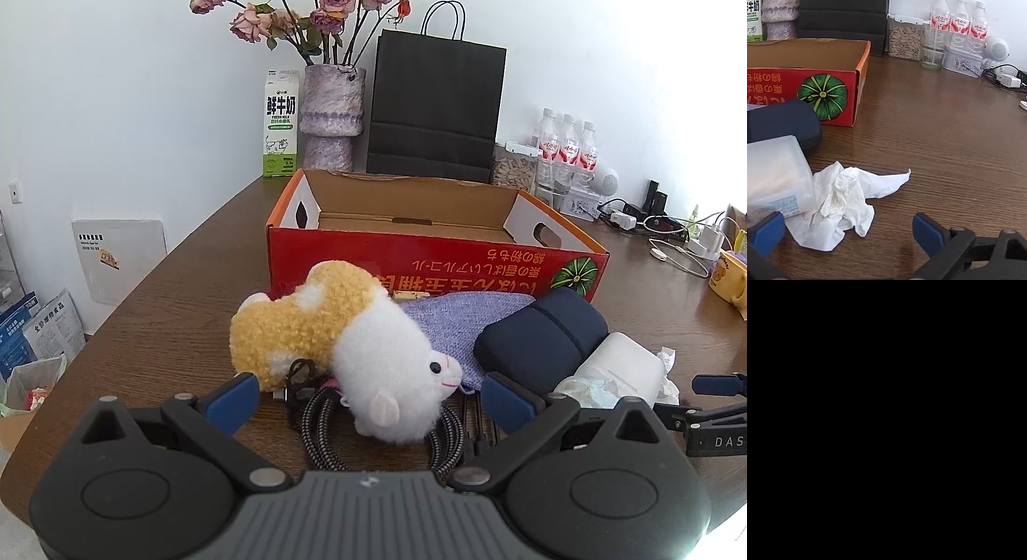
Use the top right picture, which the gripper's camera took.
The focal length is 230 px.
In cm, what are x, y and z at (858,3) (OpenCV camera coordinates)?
(-6.3, -37.6, 56.4)

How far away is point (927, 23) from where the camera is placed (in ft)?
1.927

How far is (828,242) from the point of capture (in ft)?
0.455

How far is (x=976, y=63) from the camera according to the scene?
0.596 m

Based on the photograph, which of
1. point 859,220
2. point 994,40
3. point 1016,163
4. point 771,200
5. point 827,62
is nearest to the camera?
point 771,200

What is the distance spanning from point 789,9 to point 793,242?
67.7cm

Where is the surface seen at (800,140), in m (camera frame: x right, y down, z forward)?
(-0.079, 0.000, 0.205)

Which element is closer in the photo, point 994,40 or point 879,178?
point 879,178

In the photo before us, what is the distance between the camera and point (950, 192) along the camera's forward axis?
0.698ft

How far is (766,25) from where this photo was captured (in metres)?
0.642

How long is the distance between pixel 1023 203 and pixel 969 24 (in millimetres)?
600

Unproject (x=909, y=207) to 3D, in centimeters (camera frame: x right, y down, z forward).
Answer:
(2.0, 5.6, 19.0)

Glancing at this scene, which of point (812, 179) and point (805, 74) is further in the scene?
point (805, 74)

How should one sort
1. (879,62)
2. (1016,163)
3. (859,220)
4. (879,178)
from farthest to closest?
(879,62) > (1016,163) > (879,178) > (859,220)

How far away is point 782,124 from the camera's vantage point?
209 millimetres

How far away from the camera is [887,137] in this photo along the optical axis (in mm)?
276

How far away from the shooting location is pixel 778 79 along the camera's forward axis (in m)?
0.248

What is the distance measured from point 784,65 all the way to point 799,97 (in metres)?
0.262

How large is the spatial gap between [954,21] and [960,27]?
27 millimetres

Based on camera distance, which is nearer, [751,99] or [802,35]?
[751,99]

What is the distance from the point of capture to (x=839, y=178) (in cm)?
16.1

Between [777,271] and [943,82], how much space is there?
504mm

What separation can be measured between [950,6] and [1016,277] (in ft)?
2.423
